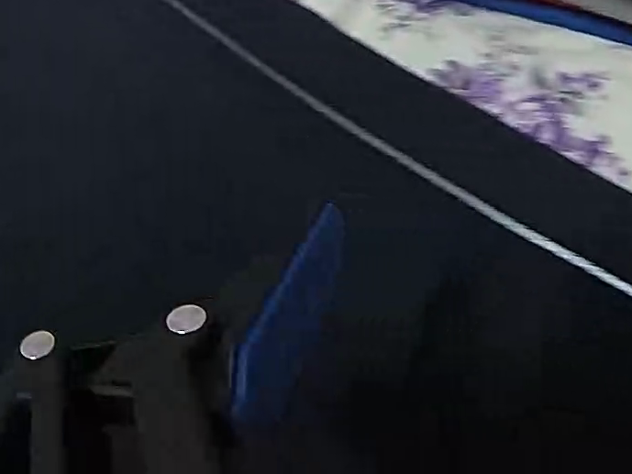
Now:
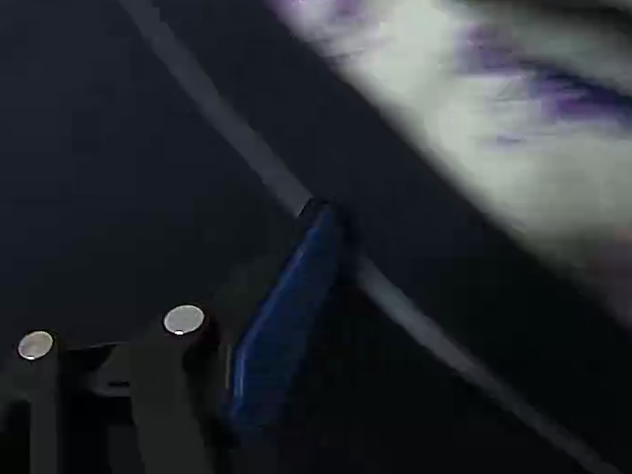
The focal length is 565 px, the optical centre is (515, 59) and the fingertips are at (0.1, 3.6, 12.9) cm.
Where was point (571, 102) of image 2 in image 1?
[434, 1]
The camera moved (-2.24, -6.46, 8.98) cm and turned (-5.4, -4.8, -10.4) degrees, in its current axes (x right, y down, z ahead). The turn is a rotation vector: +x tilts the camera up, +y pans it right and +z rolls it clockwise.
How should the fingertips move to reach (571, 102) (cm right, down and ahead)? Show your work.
Match in image 1: (434, 1)
Lens distortion: small
Without the rotation = (434, 1) rotated by (5.4, 4.8, 10.4) degrees = (497, -62)
Parallax in y = -62 - 102 = -164 px
Pixels from centre = -62 - 59 = -121 px
Depth = (focal length * move down - pixels from centre * move ahead) / parallax = (565 * (-6.46) - (-121) * 8.98) / (-164) = (-3649.9 - (-1086.58)) / (-164) = -2563.32 / (-164) = 15.6 cm
Right of the camera = (x - centre x) * depth / focal length = (571 - 515) * 15.6 / 565 = 1.5 cm
Down from the camera = (y - centre y) * depth / focal length = (102 - 59) * 15.6 / 565 = 1.2 cm
From the fingertips = (right, down, depth) - fingertips = (1.5, 1.2, 15.6) - (0.1, 3.6, 12.9) = (1.4, -2.4, 2.7) cm
Between the fingers? no
